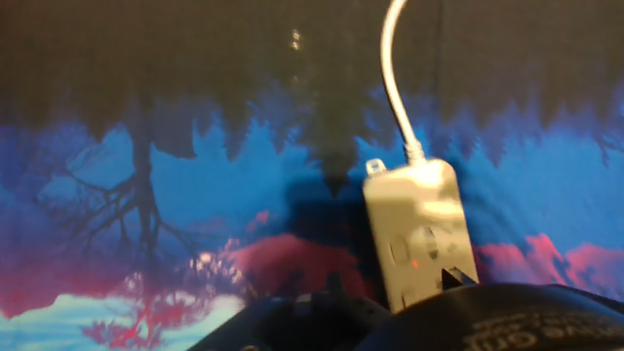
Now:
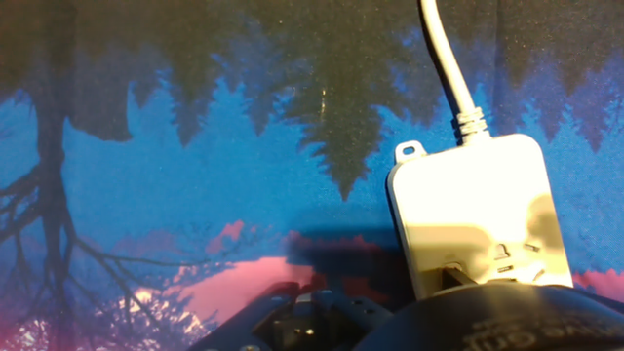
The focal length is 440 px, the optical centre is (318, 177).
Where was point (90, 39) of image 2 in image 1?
[166, 91]
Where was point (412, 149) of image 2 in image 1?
[377, 166]
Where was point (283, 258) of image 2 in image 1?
[295, 234]
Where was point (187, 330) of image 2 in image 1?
[234, 279]
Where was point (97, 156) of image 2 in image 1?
[173, 168]
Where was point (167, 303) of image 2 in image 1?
[220, 262]
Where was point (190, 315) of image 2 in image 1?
[235, 270]
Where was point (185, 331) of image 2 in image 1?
[232, 279]
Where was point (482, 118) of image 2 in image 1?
[420, 149]
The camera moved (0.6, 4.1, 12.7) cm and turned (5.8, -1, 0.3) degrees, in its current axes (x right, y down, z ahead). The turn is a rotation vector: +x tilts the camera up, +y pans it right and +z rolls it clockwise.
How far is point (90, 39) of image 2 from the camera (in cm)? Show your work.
In image 1: (166, 91)
Lens distortion: small
Corrected for the turn = (166, 91) rotated by (-5.8, 1, -0.3) degrees = (176, 138)
Shift in y = 138 - 39 = 99 px
Pixels from centre = 138 - 177 = -39 px
Depth = (focal length · move down - pixels from centre · move ahead) / shift = (440 · 4.1 - (-39) · 12.7) / 99 = (1804 - (-495.3)) / 99 = 2299.3 / 99 = 23.2 cm
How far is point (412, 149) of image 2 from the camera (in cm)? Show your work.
In image 1: (377, 166)
Lens distortion: small
Corrected for the turn = (377, 166) rotated by (-5.8, 1, -0.3) degrees = (385, 210)
Shift in y = 210 - 149 = 61 px
Pixels from centre = 210 - 177 = 33 px
Depth = (focal length · move down - pixels from centre · move ahead) / shift = (440 · 4.1 - 33 · 12.7) / 61 = (1804 - 419.1) / 61 = 1384.9 / 61 = 22.7 cm
